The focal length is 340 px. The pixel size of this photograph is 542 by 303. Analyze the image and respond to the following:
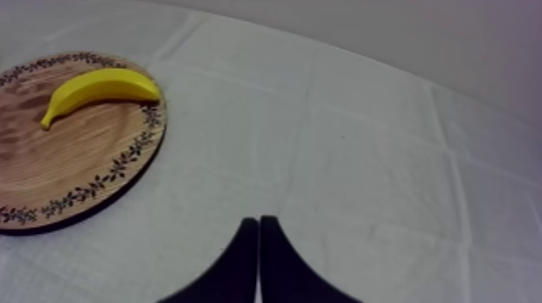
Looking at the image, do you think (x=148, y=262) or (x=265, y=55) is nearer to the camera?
(x=148, y=262)

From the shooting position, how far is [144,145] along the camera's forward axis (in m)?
0.34

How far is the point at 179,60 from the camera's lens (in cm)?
48.1

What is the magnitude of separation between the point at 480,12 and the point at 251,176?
53.9cm

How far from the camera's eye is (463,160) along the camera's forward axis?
453mm

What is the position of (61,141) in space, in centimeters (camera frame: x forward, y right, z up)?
(32.5, -23.2, 1.1)

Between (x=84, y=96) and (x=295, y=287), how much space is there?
376mm

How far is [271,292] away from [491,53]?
69.5cm

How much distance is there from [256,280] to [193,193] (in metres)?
0.24

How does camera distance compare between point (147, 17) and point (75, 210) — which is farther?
point (147, 17)

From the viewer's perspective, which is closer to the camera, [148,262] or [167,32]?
[148,262]

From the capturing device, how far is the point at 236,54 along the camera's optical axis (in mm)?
521

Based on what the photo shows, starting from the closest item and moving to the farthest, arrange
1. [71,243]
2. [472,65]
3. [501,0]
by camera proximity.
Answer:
[71,243] < [501,0] < [472,65]

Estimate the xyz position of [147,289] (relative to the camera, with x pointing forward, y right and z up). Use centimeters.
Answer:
(24.2, -9.8, -11.0)

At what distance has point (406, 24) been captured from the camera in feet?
1.86

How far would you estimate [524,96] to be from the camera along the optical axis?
1.920 feet

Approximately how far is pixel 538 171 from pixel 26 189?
765 mm

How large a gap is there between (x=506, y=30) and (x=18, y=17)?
959 millimetres

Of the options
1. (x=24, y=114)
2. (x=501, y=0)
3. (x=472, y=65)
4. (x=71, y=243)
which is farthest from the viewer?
(x=472, y=65)

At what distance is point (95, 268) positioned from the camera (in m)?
0.24

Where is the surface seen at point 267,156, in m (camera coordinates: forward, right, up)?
(0.376, -0.003, -0.006)

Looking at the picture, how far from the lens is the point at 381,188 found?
0.38 metres

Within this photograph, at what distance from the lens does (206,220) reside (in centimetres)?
30.1
